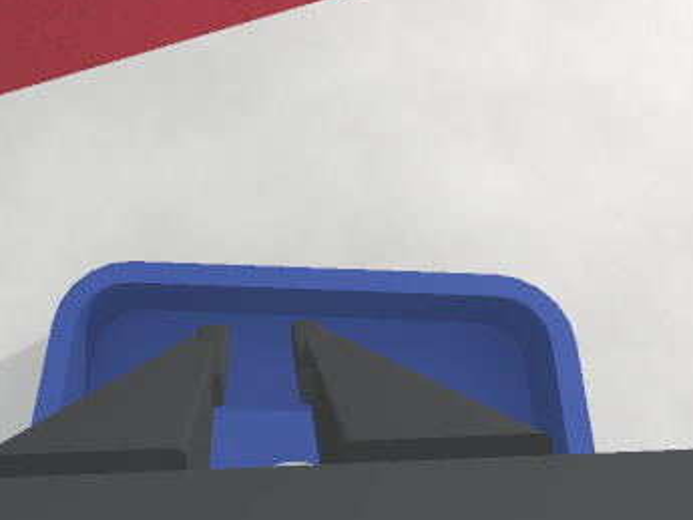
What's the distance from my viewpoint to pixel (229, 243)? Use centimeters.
20.3 centimeters
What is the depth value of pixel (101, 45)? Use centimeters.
23.1 centimeters
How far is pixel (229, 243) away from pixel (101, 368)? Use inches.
2.0 inches
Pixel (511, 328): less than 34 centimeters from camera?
yes
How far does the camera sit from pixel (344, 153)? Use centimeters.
22.0 centimeters
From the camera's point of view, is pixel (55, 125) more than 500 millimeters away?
no
